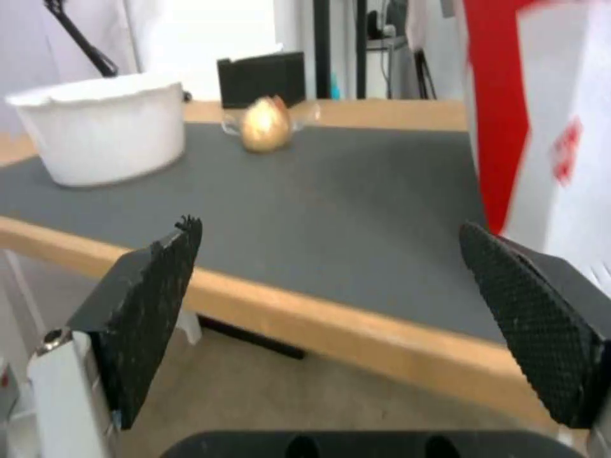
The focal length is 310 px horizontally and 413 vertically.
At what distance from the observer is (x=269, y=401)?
1137 millimetres

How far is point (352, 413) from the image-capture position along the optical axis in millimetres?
1066

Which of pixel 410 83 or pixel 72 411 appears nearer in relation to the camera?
pixel 72 411

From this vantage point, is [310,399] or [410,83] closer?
[310,399]

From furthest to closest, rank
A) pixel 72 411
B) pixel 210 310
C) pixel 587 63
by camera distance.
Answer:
pixel 210 310 > pixel 587 63 > pixel 72 411

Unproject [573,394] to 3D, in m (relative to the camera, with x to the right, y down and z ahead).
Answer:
(0.062, 0.029, 0.072)

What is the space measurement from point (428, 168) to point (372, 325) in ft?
0.82

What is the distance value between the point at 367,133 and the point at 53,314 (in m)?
1.15

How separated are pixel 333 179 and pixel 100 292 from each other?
34.9 centimetres

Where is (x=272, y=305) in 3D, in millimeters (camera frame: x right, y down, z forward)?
(-27, 46, 243)

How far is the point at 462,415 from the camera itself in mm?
1022

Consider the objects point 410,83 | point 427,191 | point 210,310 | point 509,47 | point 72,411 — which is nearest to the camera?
point 72,411

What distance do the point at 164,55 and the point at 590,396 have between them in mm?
1203

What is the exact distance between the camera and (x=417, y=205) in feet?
1.10

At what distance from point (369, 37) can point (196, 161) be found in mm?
1811

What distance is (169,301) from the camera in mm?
99

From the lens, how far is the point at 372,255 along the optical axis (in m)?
0.28

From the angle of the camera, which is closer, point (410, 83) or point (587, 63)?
point (587, 63)

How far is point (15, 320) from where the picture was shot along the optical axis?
3.116ft

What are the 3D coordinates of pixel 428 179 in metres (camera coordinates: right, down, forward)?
(0.150, -0.045, 0.385)

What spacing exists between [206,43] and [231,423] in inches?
37.64

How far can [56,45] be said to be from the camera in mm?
1163

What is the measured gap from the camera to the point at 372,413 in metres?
1.06
